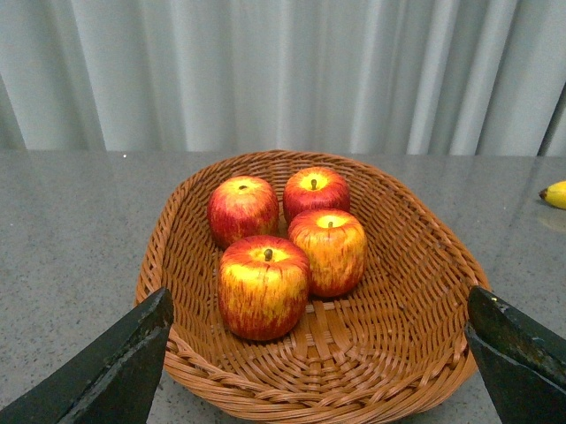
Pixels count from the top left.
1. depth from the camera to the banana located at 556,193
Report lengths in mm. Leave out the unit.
461
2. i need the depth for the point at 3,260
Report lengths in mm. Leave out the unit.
359
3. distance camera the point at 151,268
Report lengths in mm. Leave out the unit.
249
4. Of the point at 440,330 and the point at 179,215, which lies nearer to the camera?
point at 440,330
